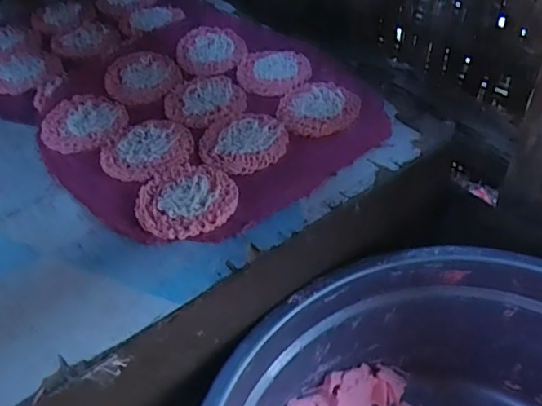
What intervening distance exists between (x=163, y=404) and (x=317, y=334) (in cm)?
13.8

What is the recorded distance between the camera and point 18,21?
673 mm

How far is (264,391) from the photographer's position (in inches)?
17.09

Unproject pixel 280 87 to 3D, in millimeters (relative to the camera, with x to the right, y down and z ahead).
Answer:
(10, -119, 544)

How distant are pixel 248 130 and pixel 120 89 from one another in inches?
6.16

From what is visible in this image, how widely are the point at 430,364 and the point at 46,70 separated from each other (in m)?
0.519

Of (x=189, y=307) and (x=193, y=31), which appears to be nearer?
(x=189, y=307)

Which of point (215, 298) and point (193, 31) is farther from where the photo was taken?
point (193, 31)

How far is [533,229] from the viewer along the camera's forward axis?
0.525m

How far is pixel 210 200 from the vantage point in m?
0.429

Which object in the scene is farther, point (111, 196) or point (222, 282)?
point (111, 196)

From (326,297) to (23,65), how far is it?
42.2cm

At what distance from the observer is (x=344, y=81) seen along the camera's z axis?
0.546 m

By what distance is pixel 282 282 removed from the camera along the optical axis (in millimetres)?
432

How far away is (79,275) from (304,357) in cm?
20.2

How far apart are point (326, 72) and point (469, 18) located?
22.7 cm

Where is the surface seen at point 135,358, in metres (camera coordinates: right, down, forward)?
(-0.091, 0.104, 0.358)

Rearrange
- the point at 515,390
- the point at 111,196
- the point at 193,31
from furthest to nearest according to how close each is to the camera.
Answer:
the point at 193,31, the point at 515,390, the point at 111,196

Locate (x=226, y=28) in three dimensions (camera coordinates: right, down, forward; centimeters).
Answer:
(-5.1, -20.2, 61.4)

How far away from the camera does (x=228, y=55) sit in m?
0.584

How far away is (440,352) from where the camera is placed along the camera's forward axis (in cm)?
53.9

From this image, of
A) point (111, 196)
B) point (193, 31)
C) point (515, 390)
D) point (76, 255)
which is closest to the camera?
point (76, 255)

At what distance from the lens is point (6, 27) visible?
0.660m
